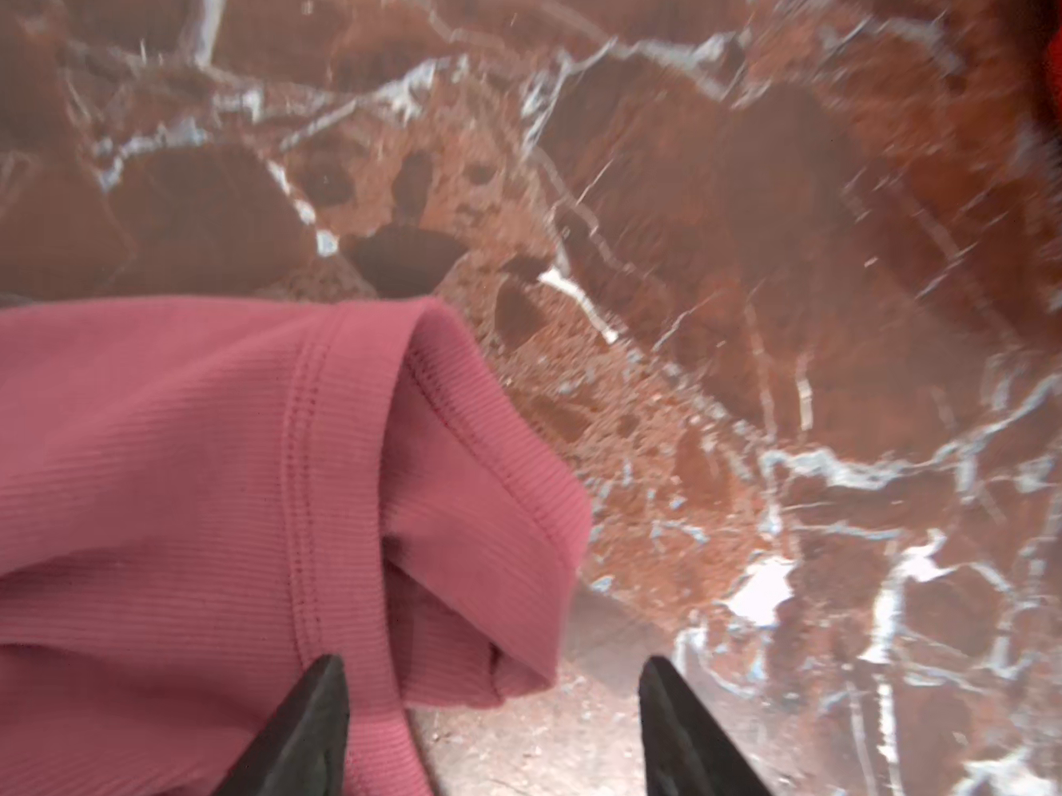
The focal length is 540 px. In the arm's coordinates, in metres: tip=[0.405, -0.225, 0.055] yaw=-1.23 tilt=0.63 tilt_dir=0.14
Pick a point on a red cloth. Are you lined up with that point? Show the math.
Red cloth: pixel (74, 514)
Where the gripper would land if it went straight down: (477, 646)
Gap right in the picture ~ -0.076 m
Gap up in the picture ~ 0.029 m
Picture right, in the arm's axes = (cos(yaw), sin(yaw)) = (cos(-1.23), sin(-1.23)) = (0.334, -0.942)
Picture up, in the arm's axes = (-sin(yaw), cos(yaw)) = (0.942, 0.334)
Move = gap right * picture right + gap up * picture up = -0.076 * (0.334, -0.942) + 0.029 * (0.942, 0.334) = (0.002, 0.081) m
Goal = tip + move = (0.405, -0.225) + (0.002, 0.081) = (0.407, -0.144) m
Length of the move = sqrt(0.002**2 + 0.081**2) = 0.081 m
Lined up (within 0.02 m)? 0.081 >= 0.02, so no
